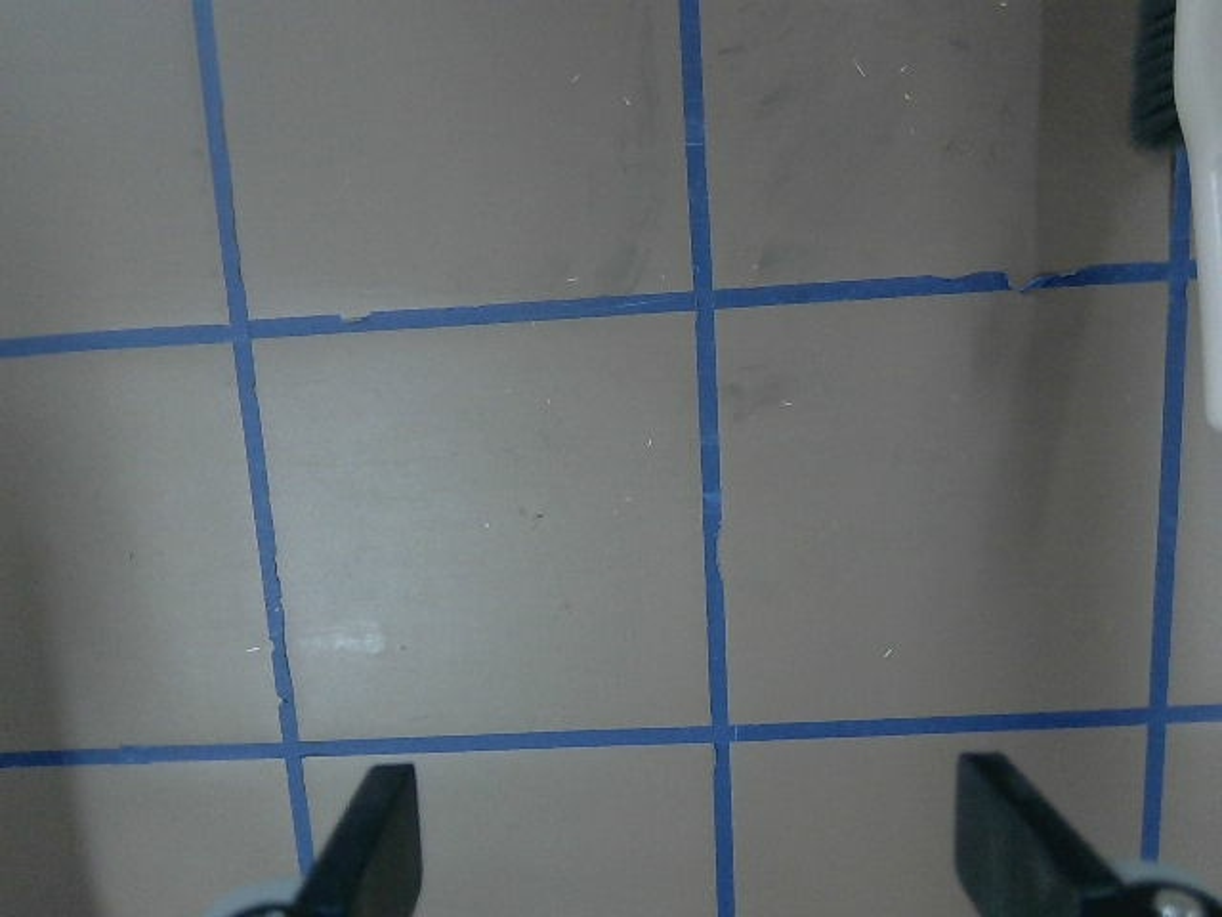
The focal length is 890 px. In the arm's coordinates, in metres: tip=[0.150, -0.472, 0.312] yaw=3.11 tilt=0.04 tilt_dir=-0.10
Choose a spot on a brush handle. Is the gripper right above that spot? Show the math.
Brush handle: pixel (1194, 109)
Spot straight below the gripper: (664, 509)
Offset right in the picture ≈ 0.233 m
Offset up in the picture ≈ 0.181 m
Picture right, in the arm's axes = (cos(yaw), sin(yaw)) = (cos(3.11), sin(3.11)) = (-1.000, 0.032)
Picture up, in the arm's axes = (-sin(yaw), cos(yaw)) = (-0.032, -1.000)
Move = offset right · picture right + offset up · picture up = 0.233 · (-1.000, 0.032) + 0.181 · (-0.032, -1.000) = (-0.239, -0.174) m
New position = tip + move = (0.150, -0.472) + (-0.239, -0.174) = (-0.089, -0.646) m
Distance to move = √((-0.239)² + (-0.174)²) = 0.296 m
Lined up (within 0.02 m)? 0.296 ≥ 0.02, so no
